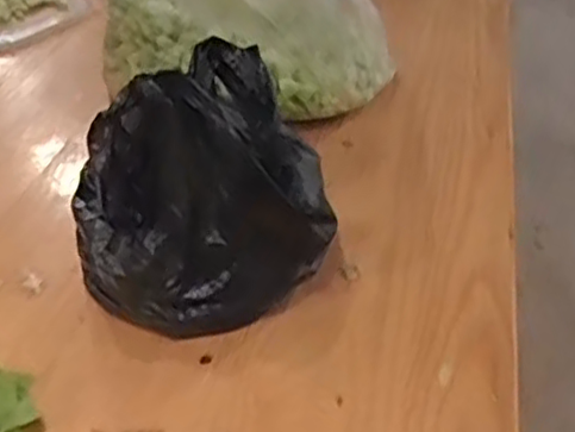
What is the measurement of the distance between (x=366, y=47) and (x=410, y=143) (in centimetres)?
8.7

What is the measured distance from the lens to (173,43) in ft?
1.883

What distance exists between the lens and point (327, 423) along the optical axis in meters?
0.395

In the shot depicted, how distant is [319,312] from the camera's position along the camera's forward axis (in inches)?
17.87

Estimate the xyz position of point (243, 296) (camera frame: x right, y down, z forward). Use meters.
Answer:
(-0.023, 0.043, 0.427)

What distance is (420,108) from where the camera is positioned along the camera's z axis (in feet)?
2.153

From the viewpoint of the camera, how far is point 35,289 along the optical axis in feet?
1.507

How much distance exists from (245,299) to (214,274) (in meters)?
0.023

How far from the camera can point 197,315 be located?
0.425 meters

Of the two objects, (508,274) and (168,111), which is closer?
(168,111)

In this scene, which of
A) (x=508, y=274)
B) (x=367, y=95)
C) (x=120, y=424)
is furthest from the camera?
(x=367, y=95)

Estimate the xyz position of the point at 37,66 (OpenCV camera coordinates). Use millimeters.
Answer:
(-211, -127, 676)

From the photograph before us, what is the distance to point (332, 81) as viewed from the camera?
23.40 inches

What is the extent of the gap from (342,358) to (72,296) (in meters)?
0.158

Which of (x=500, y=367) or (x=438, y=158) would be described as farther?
(x=438, y=158)

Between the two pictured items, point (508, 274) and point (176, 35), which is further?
point (176, 35)

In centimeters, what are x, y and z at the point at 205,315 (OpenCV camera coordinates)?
(-4.3, 5.3, 42.5)

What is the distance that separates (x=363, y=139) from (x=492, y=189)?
4.44 inches

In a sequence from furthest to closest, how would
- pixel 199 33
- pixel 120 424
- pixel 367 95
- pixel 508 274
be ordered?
pixel 367 95, pixel 199 33, pixel 508 274, pixel 120 424

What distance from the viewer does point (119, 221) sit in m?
0.409

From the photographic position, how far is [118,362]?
42.1 centimetres

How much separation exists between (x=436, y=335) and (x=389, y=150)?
18.5 centimetres

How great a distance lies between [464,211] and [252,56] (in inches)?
6.86
